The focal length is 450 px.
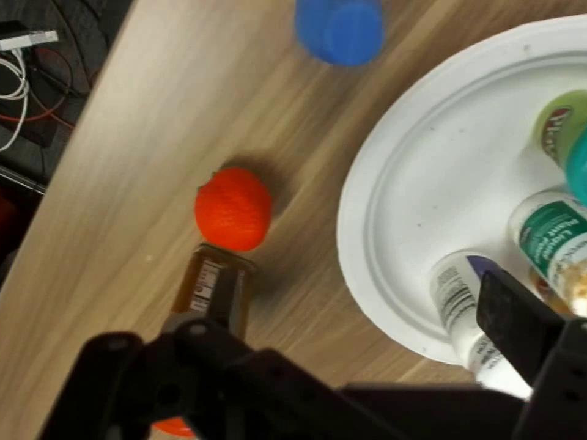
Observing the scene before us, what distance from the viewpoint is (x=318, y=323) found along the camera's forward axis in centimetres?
32.1

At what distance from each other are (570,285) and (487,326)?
0.274 ft

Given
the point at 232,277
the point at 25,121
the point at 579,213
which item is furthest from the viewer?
the point at 25,121

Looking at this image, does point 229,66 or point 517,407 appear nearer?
point 517,407

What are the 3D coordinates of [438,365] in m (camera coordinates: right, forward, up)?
(0.108, 0.339, -0.109)

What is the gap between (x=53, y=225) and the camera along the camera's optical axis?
0.286m

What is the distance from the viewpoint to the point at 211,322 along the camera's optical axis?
0.385 ft

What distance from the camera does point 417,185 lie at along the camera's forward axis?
0.267m

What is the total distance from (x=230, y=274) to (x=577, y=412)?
0.328 ft

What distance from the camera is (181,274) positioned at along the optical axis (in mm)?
302

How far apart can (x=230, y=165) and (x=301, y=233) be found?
0.063 meters

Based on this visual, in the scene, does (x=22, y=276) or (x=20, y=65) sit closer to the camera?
(x=22, y=276)

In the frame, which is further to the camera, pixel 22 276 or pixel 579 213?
pixel 22 276

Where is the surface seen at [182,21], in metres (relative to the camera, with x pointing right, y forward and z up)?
(-0.056, 0.226, 0.101)

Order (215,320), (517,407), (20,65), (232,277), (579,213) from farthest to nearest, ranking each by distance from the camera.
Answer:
(20,65) → (579,213) → (232,277) → (215,320) → (517,407)

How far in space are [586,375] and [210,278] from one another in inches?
7.89

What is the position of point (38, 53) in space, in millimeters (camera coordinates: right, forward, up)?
(-741, 1279, 484)

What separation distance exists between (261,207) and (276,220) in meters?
0.047

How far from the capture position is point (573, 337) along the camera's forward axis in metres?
0.113

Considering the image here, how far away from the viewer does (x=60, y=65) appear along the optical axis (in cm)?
129.9

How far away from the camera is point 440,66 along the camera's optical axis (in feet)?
0.706

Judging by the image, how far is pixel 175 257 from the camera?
0.296 metres

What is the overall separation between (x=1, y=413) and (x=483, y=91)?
0.448 meters
